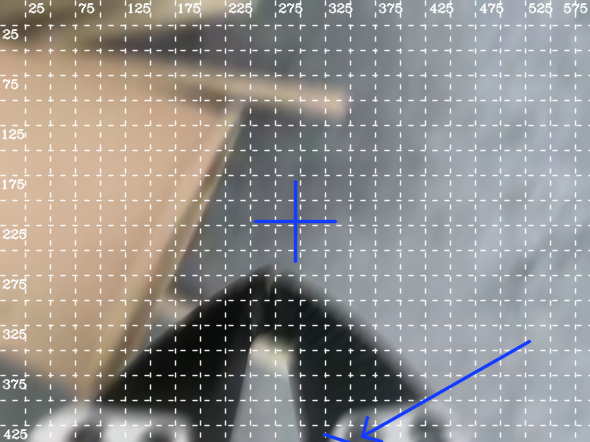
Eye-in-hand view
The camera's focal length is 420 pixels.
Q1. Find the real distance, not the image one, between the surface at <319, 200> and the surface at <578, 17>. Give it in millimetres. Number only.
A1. 121

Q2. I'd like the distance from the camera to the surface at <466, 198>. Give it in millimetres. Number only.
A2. 162

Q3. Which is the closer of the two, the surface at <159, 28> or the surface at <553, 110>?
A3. surface at <159, 28>

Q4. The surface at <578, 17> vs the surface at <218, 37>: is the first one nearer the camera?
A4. No.

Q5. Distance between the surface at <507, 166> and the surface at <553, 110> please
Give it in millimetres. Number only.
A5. 28

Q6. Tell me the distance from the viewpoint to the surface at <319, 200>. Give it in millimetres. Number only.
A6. 151

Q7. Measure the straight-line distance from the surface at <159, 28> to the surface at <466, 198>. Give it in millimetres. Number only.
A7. 124

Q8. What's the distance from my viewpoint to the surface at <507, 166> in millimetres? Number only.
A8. 163

